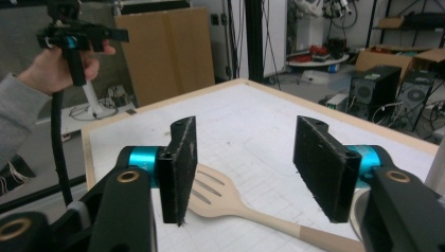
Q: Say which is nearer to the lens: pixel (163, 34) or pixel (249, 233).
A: pixel (249, 233)
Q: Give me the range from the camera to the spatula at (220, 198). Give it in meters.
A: 0.340
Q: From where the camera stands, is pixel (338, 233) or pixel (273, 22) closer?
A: pixel (338, 233)
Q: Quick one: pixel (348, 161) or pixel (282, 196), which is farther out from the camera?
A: pixel (282, 196)
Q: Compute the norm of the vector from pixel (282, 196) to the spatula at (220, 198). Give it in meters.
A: 0.092
